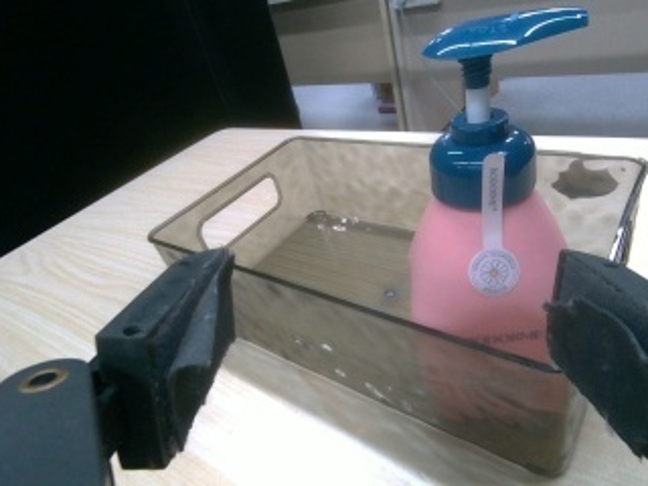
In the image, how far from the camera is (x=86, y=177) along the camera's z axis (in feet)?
3.664

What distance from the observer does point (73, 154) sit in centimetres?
108.4

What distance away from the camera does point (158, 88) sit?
1.272 meters

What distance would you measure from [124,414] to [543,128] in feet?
6.707

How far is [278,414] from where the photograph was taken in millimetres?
249

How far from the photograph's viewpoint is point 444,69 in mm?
1557

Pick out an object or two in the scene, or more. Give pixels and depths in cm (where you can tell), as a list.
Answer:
- pink pump bottle (487,266): 15.6 cm
- clear plastic bin (225,207)

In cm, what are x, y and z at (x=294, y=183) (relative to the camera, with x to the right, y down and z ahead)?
(-2.5, -5.2, 38.4)

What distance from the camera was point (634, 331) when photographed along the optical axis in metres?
0.070

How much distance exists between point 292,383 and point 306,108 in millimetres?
2626

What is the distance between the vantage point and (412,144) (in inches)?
12.48

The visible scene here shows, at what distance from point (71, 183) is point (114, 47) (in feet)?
1.197

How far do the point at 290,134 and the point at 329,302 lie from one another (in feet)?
1.506

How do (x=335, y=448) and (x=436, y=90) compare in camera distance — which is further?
(x=436, y=90)

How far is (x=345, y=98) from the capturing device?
2.677 m

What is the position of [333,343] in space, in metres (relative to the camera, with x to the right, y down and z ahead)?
(0.005, 0.051, 0.223)

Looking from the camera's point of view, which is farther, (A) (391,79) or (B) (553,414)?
(A) (391,79)

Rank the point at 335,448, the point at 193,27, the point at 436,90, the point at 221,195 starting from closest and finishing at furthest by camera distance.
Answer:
the point at 335,448 → the point at 221,195 → the point at 193,27 → the point at 436,90
